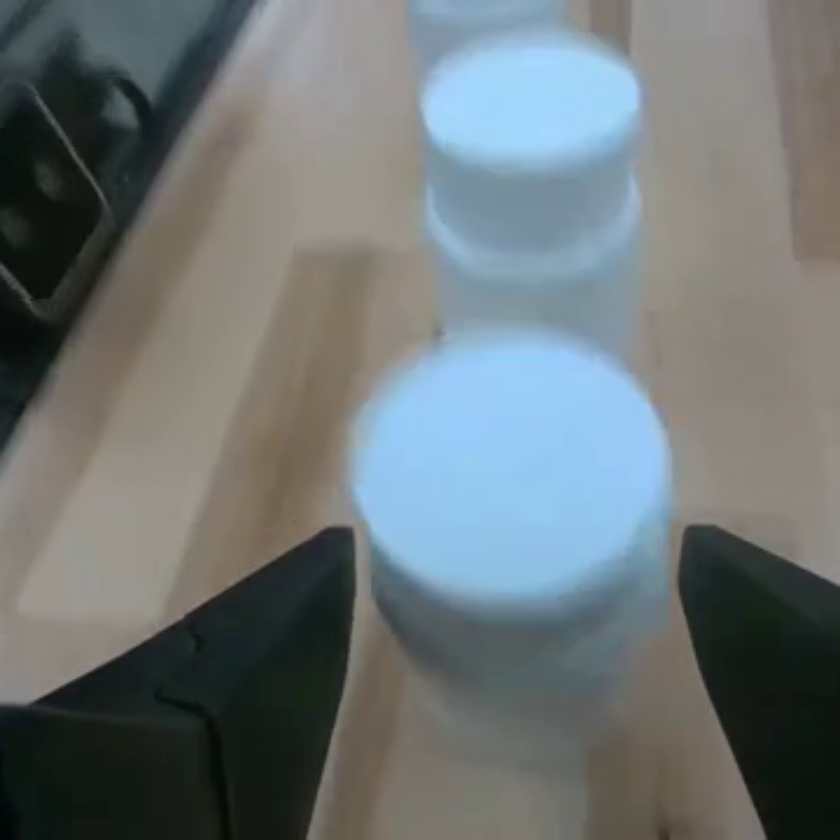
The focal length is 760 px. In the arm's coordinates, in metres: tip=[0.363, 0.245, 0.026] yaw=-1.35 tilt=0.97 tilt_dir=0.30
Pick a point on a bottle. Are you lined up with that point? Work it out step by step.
Bottle: pixel (509, 481)
Going straight down, the gripper lands at: (520, 554)
Offset right in the picture ≈ -0.001 m
Offset up in the picture ≈ -0.001 m
Picture right, in the arm's axes = (cos(yaw), sin(yaw)) = (cos(-1.35), sin(-1.35)) = (0.219, -0.976)
Picture up, in the arm's axes = (-sin(yaw), cos(yaw)) = (0.976, 0.219)
Move = offset right · picture right + offset up · picture up = -0.001 · (0.219, -0.976) + (-0.001) · (0.976, 0.219) = (-0.001, 0.001) m
New position = tip + move = (0.363, 0.245) + (-0.001, 0.001) = (0.362, 0.246) m
Length of the move = √((-0.001)² + 0.001²) = 0.001 m
Lined up (within 0.02 m)? 0.001 < 0.02, so yes
